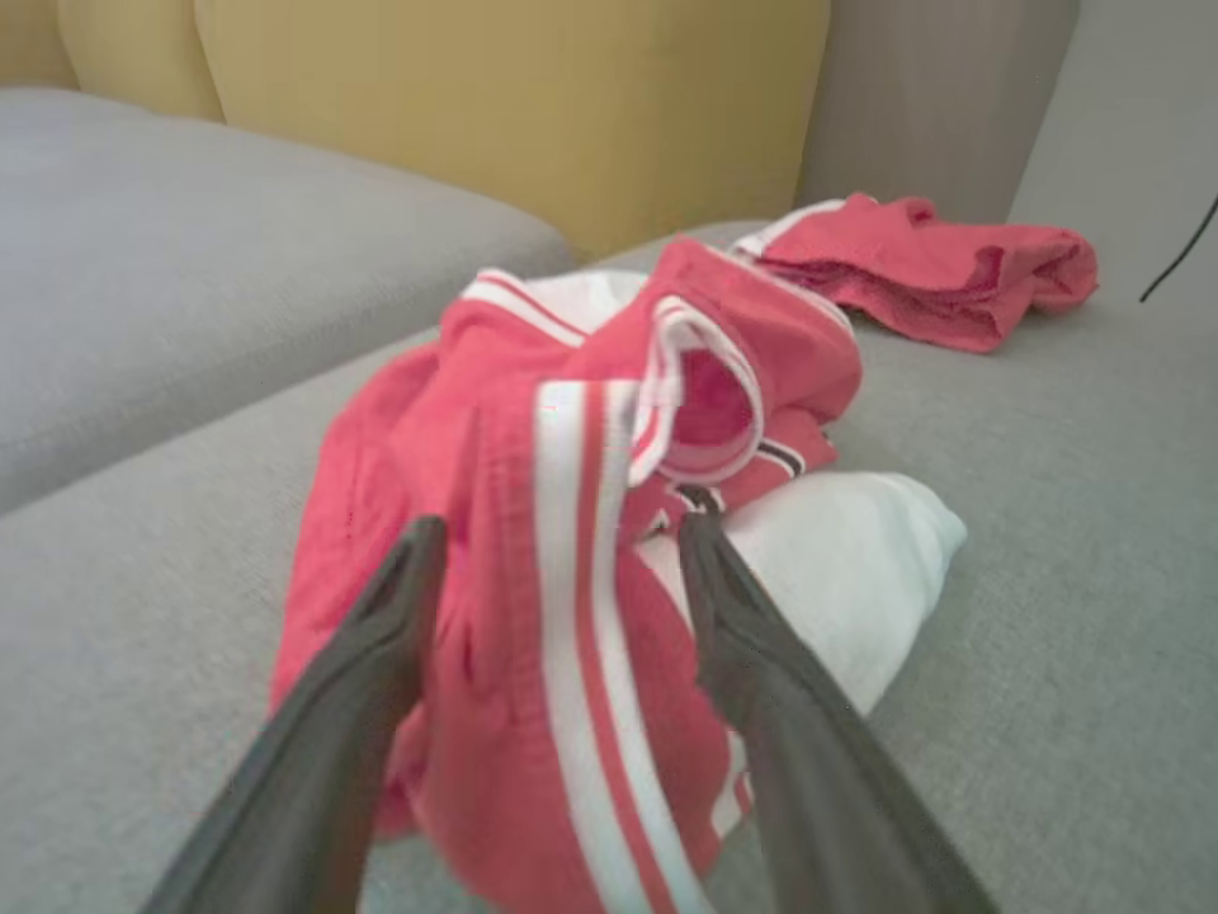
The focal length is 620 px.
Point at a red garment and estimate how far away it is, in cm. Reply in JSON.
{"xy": [939, 277], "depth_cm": 29.8}
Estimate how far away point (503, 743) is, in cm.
9.2
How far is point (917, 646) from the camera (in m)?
0.171
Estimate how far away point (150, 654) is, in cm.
17.4
